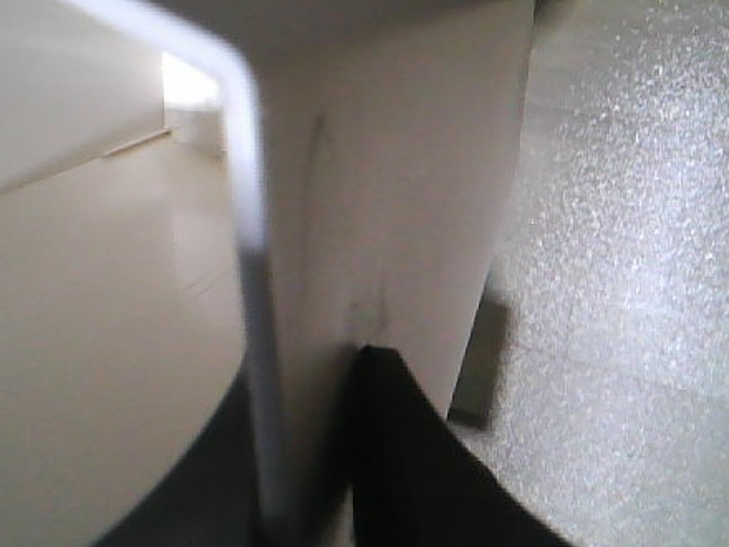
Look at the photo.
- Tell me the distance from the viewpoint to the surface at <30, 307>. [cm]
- 36.4 centimeters
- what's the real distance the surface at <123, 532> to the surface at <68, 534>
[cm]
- 19.0 centimeters
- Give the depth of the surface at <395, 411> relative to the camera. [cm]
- 9.8 centimeters
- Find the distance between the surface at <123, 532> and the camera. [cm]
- 7.5 centimeters
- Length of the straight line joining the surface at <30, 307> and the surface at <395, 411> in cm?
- 30.7 centimeters
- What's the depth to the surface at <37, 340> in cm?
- 34.0 centimeters
